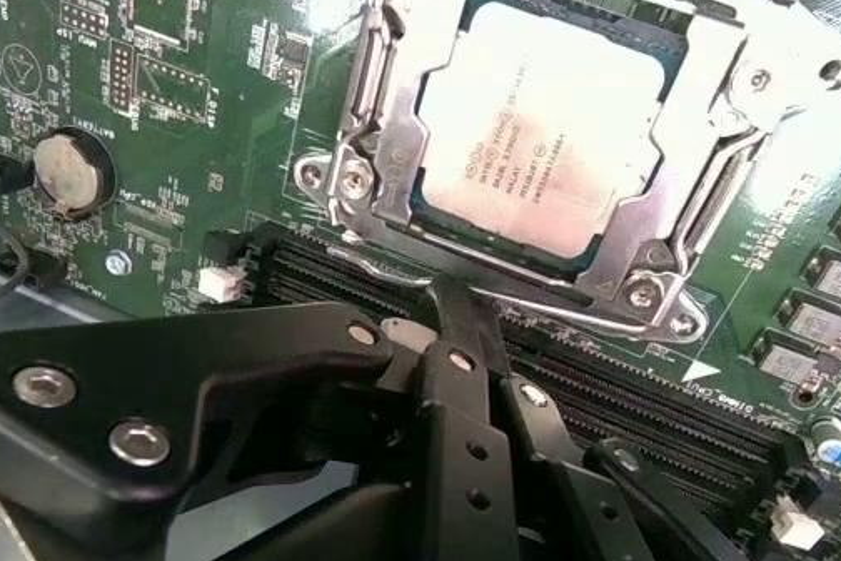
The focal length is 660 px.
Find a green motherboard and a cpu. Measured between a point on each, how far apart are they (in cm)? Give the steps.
Green motherboard: at (181, 139), depth ≈ 16.9 cm
Cpu: at (541, 127), depth ≈ 13.4 cm
Gap in the image plane ≈ 8.6 cm
Depth gap = 16.9 − 13.4 = 3.5 cm
Straight-line distance = √(gap in the image plane² + depth gap²) = √(8.6² + 3.5²) = 9.3 cm
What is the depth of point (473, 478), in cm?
8.8
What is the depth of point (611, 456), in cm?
11.9
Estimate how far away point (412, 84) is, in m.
0.139
